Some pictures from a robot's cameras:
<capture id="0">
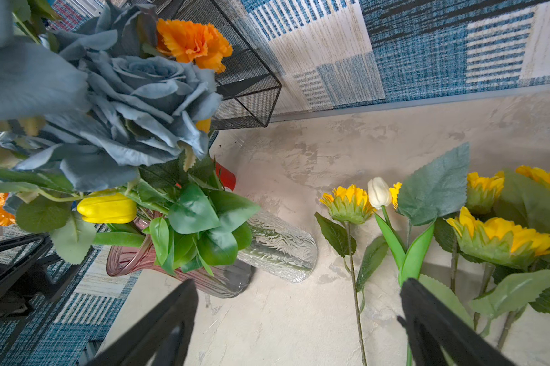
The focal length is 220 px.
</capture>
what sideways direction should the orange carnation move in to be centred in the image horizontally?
right
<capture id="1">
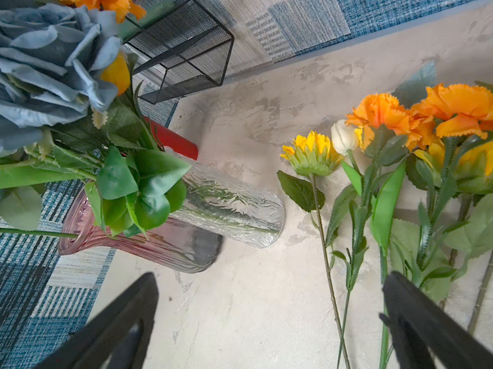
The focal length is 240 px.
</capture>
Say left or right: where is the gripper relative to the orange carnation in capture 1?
left
